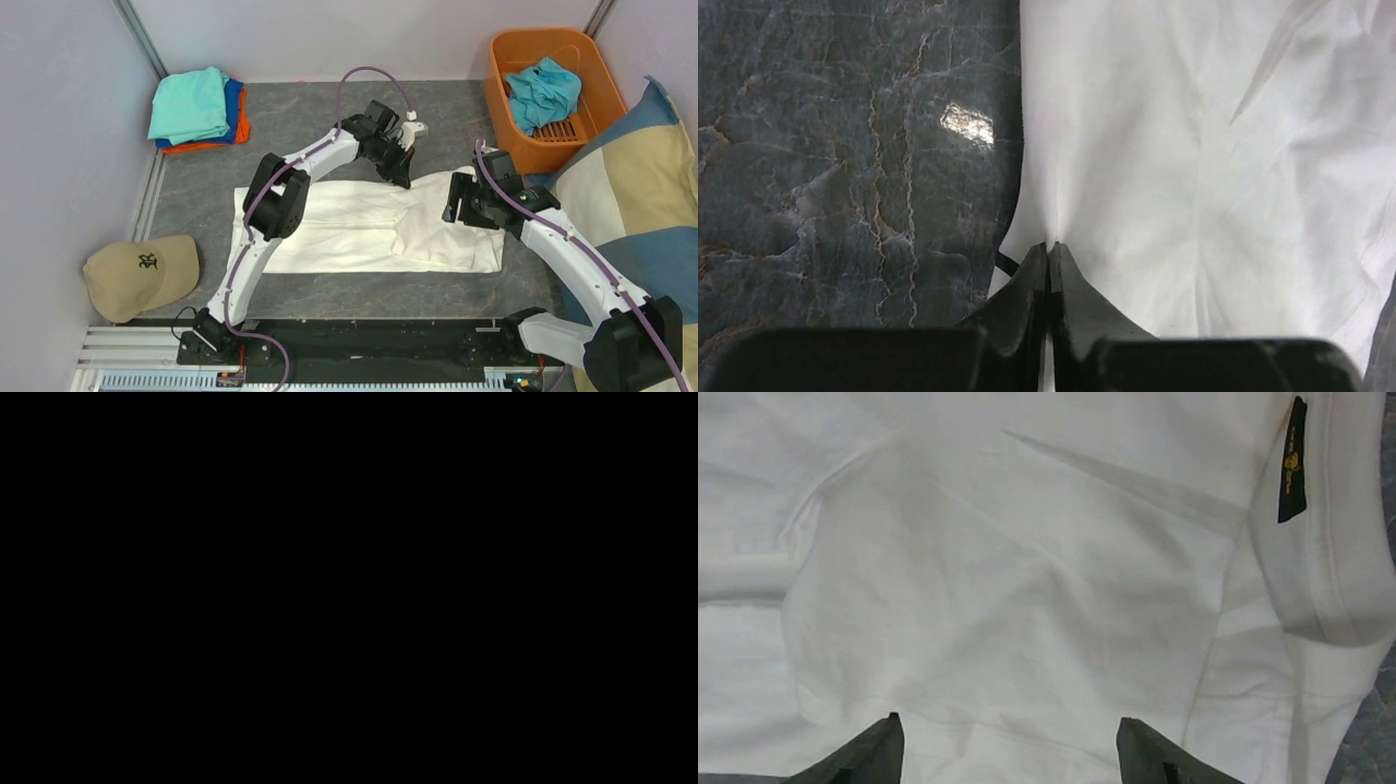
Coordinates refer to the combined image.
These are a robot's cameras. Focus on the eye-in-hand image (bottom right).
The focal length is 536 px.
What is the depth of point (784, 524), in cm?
25.4
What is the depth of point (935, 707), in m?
0.27
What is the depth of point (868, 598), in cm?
25.1
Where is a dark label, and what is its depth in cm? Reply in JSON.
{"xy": [1293, 462], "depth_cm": 19.5}
